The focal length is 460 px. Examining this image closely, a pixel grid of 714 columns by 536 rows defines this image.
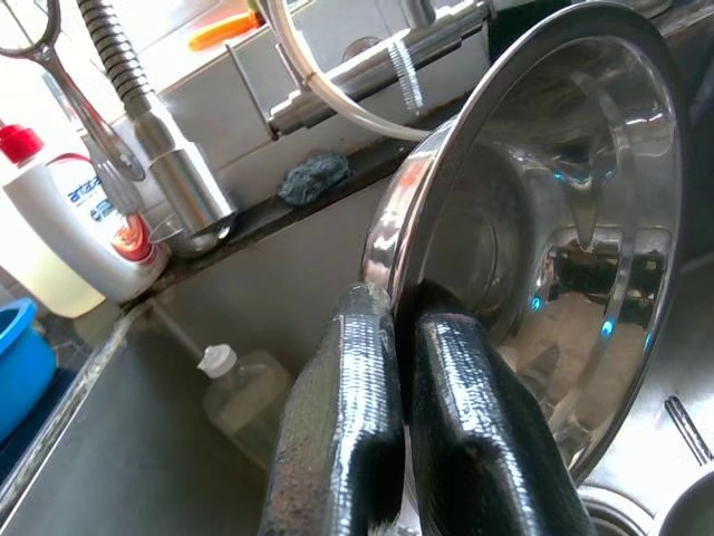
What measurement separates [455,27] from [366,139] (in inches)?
4.52

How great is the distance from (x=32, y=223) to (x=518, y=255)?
0.37 meters

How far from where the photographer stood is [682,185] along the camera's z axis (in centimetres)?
17.1

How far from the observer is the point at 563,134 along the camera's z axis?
0.529 ft

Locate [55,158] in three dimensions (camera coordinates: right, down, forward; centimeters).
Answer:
(-24.8, -8.9, 35.7)

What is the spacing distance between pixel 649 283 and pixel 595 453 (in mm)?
74

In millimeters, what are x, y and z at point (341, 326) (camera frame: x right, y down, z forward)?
(-3, 10, 73)

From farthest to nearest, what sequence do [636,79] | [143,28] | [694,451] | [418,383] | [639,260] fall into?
[143,28], [694,451], [639,260], [636,79], [418,383]

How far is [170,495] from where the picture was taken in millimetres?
340

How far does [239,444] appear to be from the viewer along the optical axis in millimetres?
417

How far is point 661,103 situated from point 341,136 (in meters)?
0.28

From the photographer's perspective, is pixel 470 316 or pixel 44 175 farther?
pixel 44 175

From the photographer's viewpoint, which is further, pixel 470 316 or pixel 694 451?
pixel 694 451

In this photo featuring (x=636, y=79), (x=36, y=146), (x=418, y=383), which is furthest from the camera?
(x=36, y=146)

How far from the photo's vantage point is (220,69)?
14.72 inches

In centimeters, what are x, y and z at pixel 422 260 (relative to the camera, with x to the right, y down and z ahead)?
(1.2, -0.1, 8.8)

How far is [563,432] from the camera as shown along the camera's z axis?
0.579ft

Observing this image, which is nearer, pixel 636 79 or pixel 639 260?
pixel 636 79

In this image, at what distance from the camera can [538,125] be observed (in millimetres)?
155

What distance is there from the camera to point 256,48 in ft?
1.19

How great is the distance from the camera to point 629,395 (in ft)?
0.60

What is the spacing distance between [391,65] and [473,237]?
8.33 inches
